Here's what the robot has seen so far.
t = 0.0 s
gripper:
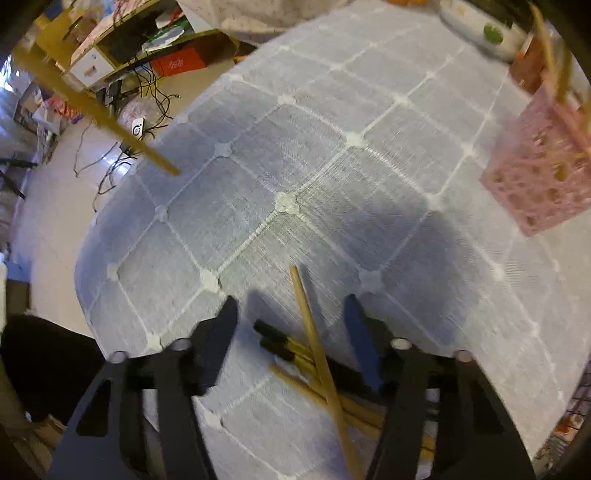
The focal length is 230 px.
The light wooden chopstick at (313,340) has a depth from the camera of 5 in.
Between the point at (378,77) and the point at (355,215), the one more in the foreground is the point at (355,215).
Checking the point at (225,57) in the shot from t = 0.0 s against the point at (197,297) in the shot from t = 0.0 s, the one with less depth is the point at (197,297) in the shot from t = 0.0 s.
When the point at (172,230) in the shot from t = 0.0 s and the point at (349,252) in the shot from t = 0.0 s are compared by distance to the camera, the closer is the point at (349,252) in the shot from t = 0.0 s.
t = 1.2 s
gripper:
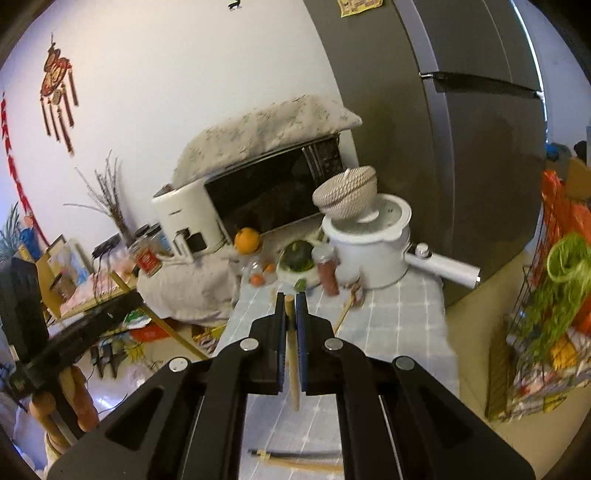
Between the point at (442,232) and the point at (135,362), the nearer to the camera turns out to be the point at (442,232).
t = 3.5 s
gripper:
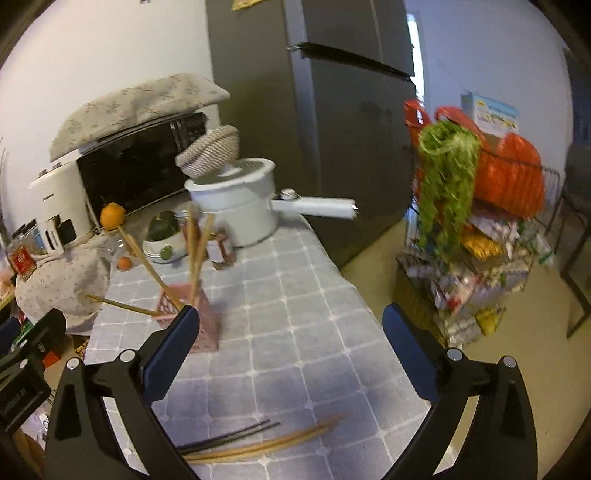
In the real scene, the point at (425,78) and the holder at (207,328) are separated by 117 in, point to point.
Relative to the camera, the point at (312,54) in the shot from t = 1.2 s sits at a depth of 29 in.
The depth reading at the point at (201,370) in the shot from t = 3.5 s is 12 in.
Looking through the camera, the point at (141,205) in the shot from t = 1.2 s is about 38 in away.
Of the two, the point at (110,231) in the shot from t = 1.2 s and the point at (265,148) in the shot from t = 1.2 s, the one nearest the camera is the point at (265,148) in the shot from t = 1.2 s.
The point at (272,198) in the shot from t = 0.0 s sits 6 in from the camera.
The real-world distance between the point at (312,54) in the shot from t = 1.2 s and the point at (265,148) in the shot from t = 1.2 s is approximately 23 in.
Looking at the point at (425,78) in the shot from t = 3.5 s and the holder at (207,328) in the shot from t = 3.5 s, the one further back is the point at (425,78) in the shot from t = 3.5 s.
